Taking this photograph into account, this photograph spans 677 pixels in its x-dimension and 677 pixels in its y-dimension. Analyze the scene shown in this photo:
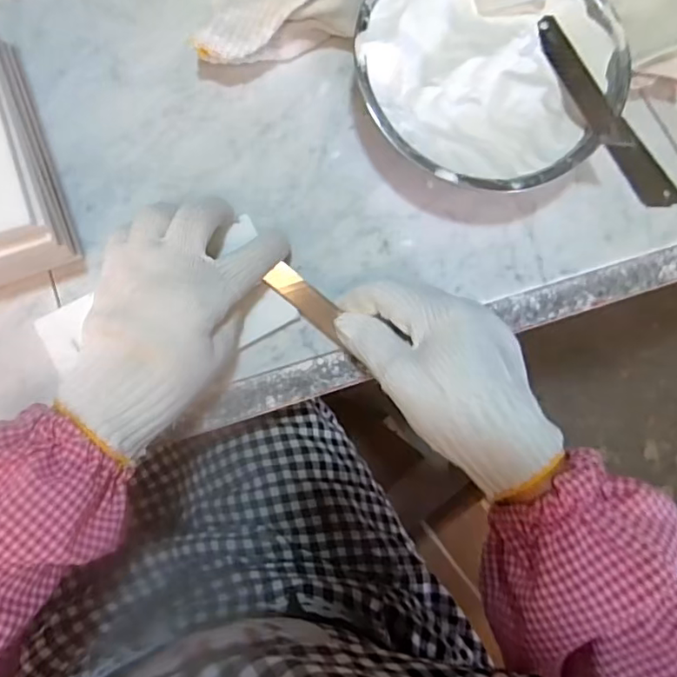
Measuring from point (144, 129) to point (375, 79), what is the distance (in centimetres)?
15.3

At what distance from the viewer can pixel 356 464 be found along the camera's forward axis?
0.464 m

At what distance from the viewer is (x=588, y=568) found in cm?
28.9

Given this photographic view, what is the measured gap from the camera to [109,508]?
0.278 m

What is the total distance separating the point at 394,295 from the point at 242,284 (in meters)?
0.087

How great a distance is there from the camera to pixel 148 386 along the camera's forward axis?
284 mm

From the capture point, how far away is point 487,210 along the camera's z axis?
39.5cm

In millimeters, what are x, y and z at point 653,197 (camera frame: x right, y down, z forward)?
(216, -101, 421)

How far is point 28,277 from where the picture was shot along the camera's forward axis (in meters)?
0.329

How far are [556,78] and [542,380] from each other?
39.55 inches

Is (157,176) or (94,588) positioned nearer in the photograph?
(157,176)

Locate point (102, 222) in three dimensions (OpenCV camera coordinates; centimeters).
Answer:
(-15.4, -7.5, 33.9)

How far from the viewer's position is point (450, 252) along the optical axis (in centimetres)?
38.8

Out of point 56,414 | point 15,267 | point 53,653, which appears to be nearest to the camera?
point 56,414

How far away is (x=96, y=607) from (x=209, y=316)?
0.852 feet

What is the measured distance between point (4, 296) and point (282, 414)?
0.733 ft

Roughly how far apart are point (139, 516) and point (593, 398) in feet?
3.663

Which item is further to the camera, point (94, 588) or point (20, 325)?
point (94, 588)

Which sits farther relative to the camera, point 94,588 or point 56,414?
point 94,588

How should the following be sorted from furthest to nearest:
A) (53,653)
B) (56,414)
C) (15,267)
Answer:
(53,653)
(15,267)
(56,414)

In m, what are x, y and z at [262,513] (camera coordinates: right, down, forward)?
(-0.057, 0.123, 0.410)

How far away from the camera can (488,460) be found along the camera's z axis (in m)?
0.297

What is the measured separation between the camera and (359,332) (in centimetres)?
33.6
